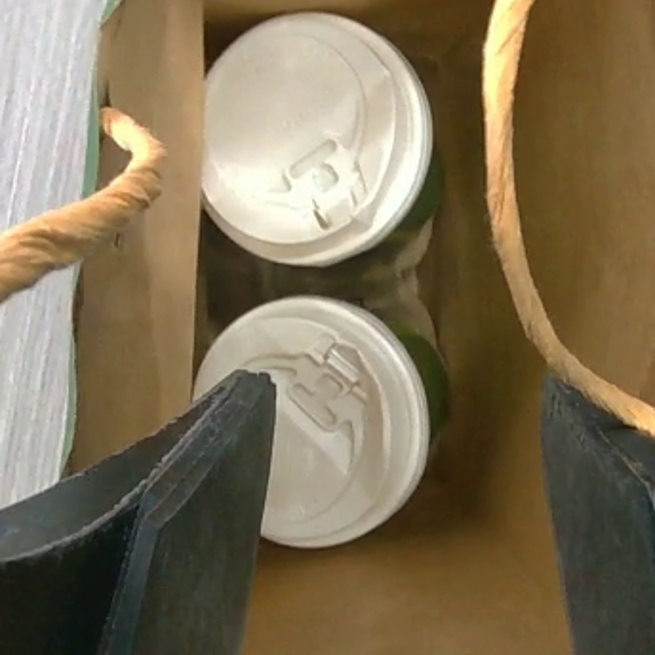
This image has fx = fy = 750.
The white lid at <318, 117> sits 133 mm from the gripper's fingertips.
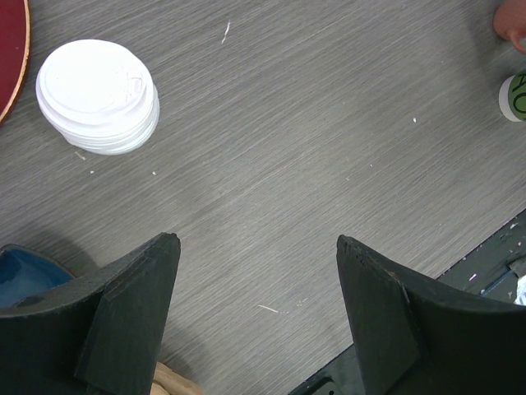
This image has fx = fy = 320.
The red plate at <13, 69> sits 273 mm from the gripper's fingertips.
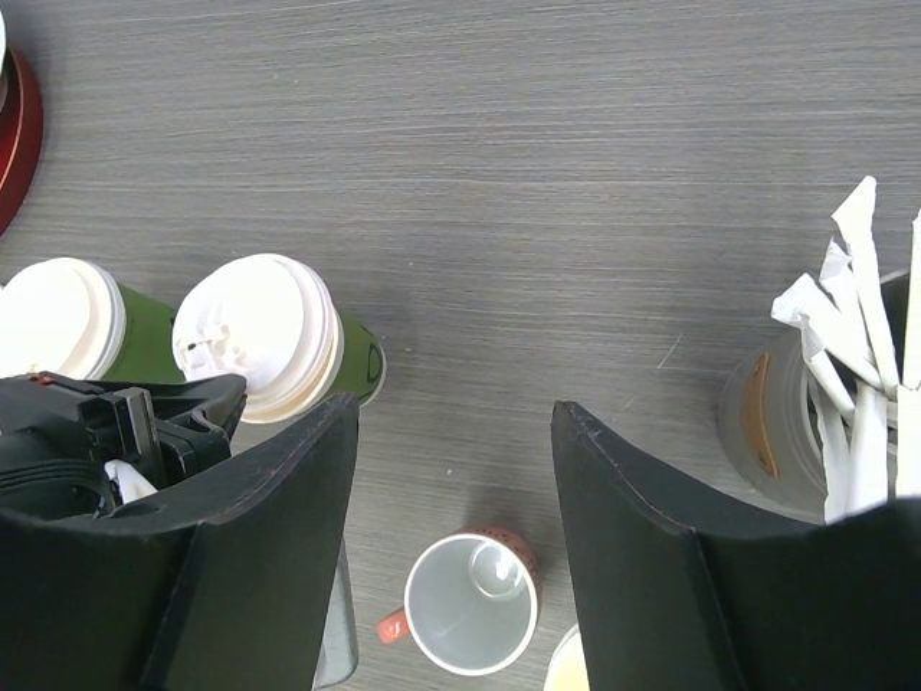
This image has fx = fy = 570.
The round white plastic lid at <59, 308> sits 311 mm from the gripper's fingertips.
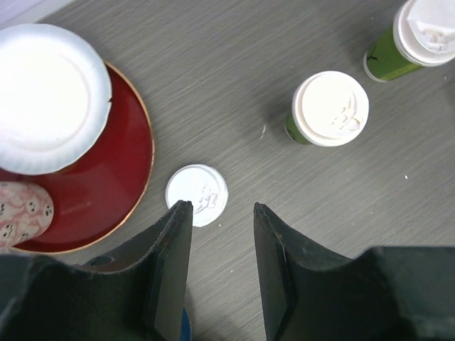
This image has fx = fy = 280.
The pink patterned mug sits 330 mm from the gripper's fingertips.
